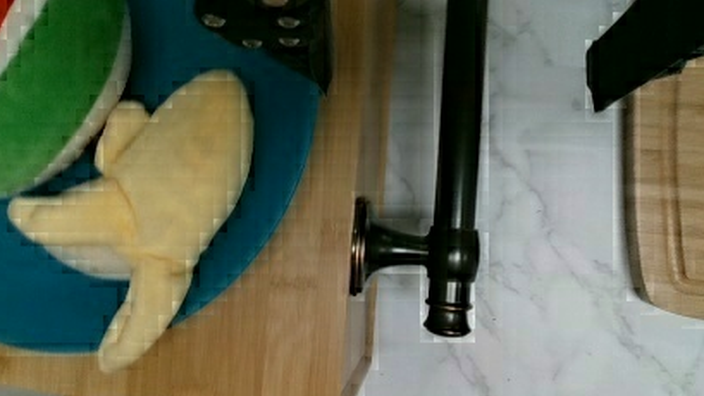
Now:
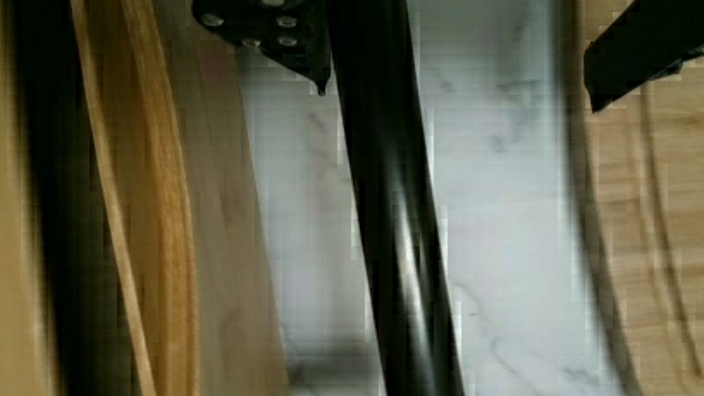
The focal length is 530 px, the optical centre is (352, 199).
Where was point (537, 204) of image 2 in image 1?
[596, 148]
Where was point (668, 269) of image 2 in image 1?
[675, 200]
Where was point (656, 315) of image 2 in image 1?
[661, 228]
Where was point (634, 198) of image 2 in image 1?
[659, 150]
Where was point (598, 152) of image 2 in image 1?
[640, 116]
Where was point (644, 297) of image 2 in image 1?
[655, 214]
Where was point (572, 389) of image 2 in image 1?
[596, 275]
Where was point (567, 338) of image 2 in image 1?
[599, 240]
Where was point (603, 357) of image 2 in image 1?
[622, 257]
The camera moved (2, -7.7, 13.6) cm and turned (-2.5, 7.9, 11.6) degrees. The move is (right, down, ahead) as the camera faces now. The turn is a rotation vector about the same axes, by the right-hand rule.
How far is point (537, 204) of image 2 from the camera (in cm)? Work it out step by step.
Match in image 1: (596, 148)
Lens distortion: small
Without the rotation = (596, 148) rotated by (2.5, -7.9, -11.6) degrees = (497, 89)
Parallax in y = 89 - 204 = -115 px
Pixels from centre = 89 - 199 = -110 px
Depth = (focal length * move down - pixels from centre * move ahead) / parallax = (530 * (-7.7) - (-110) * 13.6) / (-115) = (-4081 - (-1496)) / (-115) = -2585 / (-115) = 22.5 cm
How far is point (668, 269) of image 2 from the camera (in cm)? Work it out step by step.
Match in image 1: (675, 200)
Lens distortion: small
Without the rotation = (675, 200) rotated by (2.5, -7.9, -11.6) degrees = (575, 124)
Parallax in y = 124 - 269 = -145 px
Pixels from centre = 124 - 199 = -75 px
Depth = (focal length * move down - pixels from centre * move ahead) / parallax = (530 * (-7.7) - (-75) * 13.6) / (-145) = (-4081 - (-1020)) / (-145) = -3061 / (-145) = 21.1 cm
